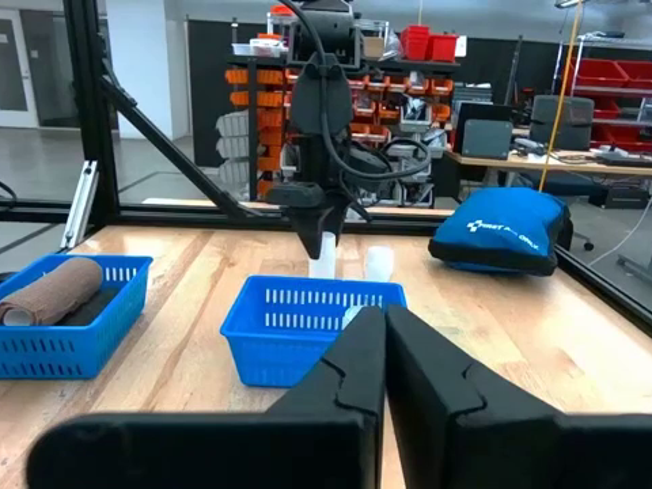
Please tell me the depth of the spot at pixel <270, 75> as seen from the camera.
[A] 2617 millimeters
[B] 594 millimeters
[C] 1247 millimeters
A
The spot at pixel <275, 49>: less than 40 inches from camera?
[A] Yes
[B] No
B
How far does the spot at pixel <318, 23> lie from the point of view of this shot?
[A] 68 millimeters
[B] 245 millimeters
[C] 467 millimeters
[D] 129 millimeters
C
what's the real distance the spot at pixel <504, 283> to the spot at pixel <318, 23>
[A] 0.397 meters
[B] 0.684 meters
A
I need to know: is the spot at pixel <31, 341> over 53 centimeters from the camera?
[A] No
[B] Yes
A
